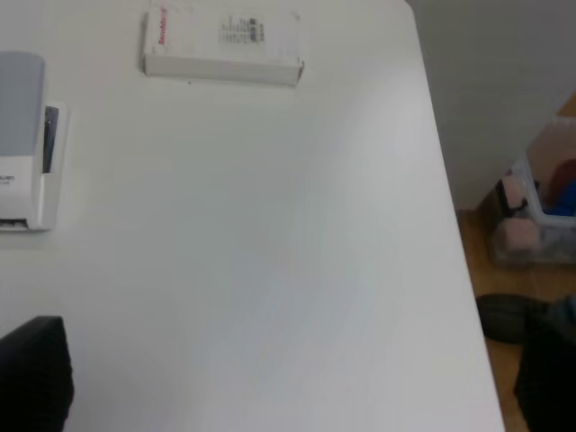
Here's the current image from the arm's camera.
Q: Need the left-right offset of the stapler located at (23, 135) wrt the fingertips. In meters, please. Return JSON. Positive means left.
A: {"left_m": 0.193}
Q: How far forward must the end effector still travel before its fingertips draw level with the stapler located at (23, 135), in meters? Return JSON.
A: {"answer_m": 0.314}
